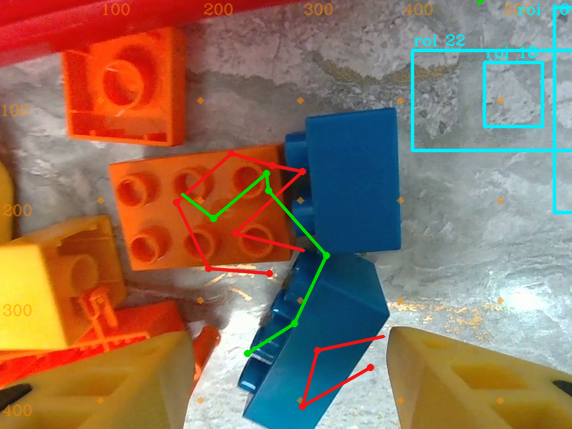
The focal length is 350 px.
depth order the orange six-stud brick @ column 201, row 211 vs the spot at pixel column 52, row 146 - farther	The spot at pixel column 52, row 146
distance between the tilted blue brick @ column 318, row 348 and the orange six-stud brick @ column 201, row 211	48 millimeters
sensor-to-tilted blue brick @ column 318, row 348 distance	90 millimeters
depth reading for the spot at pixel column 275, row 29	99 millimeters
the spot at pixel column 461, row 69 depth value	96 millimeters
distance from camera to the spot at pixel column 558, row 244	105 millimeters
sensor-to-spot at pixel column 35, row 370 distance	112 millimeters
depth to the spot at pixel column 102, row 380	71 millimeters
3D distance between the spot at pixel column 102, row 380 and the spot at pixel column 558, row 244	128 millimeters
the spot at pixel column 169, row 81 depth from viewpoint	95 millimeters
